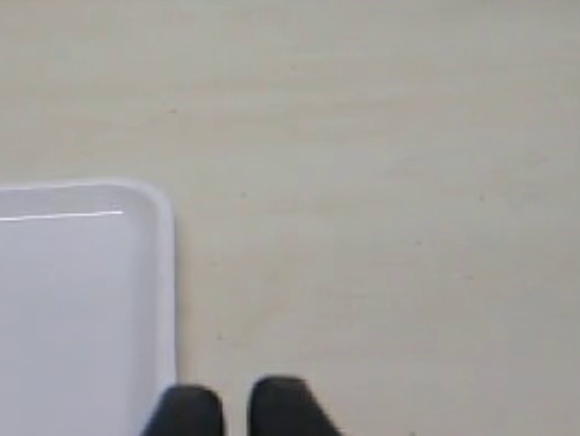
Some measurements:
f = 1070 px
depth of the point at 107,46 Roughly 61.3cm.
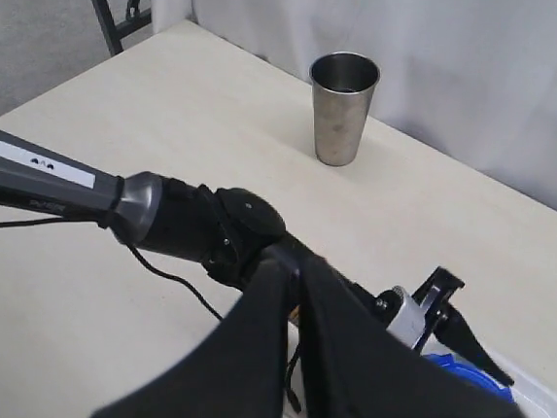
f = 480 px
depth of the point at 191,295 Roughly 57.3cm.
